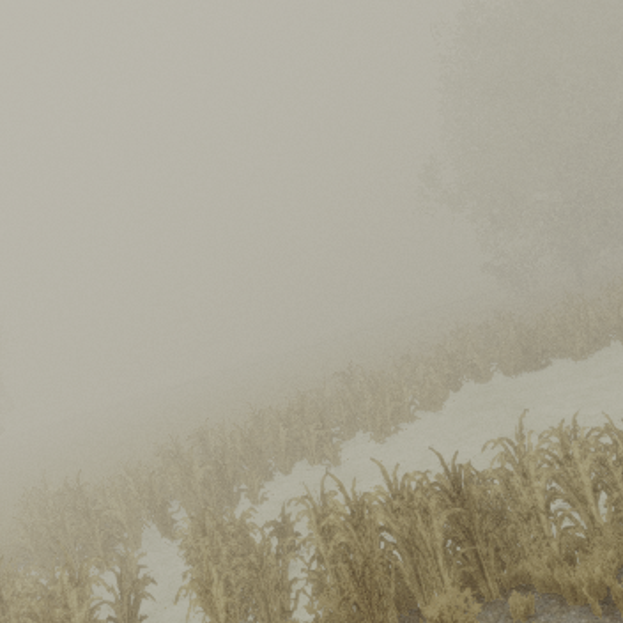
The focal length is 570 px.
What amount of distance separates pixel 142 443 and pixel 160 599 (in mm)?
16727

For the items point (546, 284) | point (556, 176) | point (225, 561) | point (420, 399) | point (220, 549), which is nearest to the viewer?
point (225, 561)

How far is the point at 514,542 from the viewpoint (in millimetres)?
7490

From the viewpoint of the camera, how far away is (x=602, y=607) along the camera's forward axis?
6.00m

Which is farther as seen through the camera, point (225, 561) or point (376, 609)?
point (225, 561)

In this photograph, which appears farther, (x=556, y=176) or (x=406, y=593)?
(x=556, y=176)

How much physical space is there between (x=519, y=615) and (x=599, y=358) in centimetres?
1626

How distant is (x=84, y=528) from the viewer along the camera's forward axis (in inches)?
472

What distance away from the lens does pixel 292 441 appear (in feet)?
54.2

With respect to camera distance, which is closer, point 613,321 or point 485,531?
point 485,531

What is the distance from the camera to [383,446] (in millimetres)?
16204

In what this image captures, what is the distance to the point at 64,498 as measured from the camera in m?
14.1

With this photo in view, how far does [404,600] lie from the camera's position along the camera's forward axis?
717cm

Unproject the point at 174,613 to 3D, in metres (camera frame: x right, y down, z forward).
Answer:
(-2.55, 5.63, 9.54)

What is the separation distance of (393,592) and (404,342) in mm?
29769

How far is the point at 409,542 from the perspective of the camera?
23.0 ft

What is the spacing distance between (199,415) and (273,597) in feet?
78.1

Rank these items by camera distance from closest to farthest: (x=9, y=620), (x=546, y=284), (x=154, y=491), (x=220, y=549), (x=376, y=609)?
1. (x=376, y=609)
2. (x=9, y=620)
3. (x=220, y=549)
4. (x=154, y=491)
5. (x=546, y=284)

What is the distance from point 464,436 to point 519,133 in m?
21.0

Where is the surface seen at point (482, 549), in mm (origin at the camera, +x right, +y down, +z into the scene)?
(2094, 2984, 6795)
